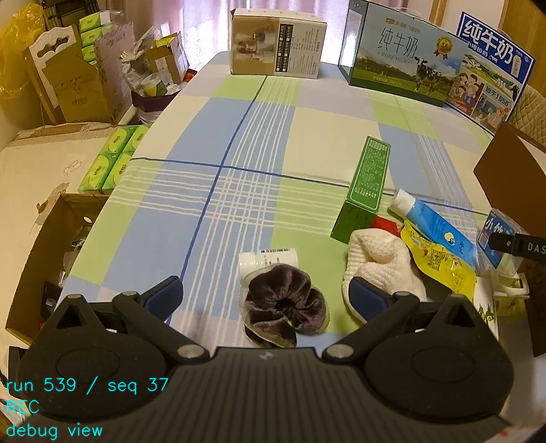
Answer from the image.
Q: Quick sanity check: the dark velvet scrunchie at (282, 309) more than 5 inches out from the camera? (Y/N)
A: Y
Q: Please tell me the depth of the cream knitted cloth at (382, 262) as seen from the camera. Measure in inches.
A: 6.9
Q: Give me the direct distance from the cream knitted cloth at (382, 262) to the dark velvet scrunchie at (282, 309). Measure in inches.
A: 3.2
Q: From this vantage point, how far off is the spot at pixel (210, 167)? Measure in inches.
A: 11.3
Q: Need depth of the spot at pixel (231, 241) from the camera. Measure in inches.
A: 9.1
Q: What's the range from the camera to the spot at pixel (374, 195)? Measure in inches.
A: 8.0
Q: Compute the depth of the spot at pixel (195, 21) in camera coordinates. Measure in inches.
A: 42.0
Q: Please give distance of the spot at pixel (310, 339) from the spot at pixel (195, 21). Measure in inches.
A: 60.6
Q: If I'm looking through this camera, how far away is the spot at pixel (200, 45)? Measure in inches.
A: 46.5
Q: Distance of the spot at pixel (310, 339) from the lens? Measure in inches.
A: 7.0
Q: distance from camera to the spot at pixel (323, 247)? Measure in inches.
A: 9.2
